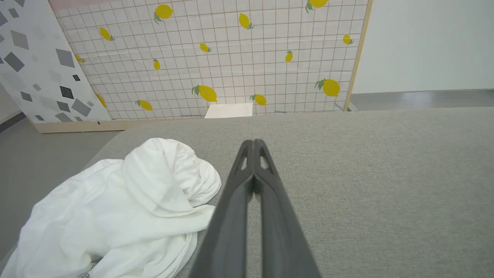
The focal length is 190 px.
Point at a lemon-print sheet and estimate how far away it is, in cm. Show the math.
Pixel: (177, 56)
Endpoints: (77, 60), (354, 60)
Apparent size = 354 - 77 = 277 px
Real size ≈ 124.8 cm
Depth = focal length × real size / apparent size = 190 × 124.8 / 277 = 85.6 cm
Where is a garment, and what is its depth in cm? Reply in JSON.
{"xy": [126, 213], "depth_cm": 19.2}
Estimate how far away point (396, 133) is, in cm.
34.0
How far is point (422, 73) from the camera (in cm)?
101.0
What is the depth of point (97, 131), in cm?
113.8
